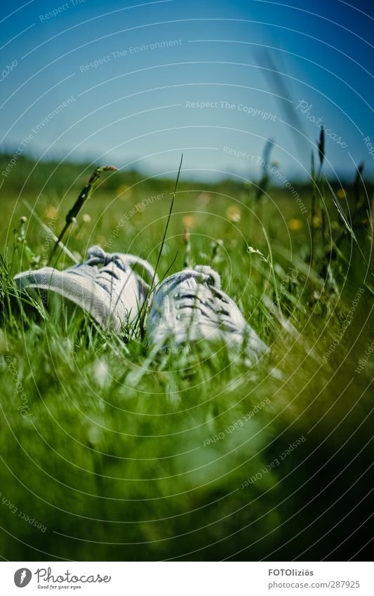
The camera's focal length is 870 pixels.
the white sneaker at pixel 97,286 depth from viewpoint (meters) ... 1.17
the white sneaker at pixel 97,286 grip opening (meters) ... 0.09
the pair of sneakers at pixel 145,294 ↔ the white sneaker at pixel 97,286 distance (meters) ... 0.10
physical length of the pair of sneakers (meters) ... 0.34
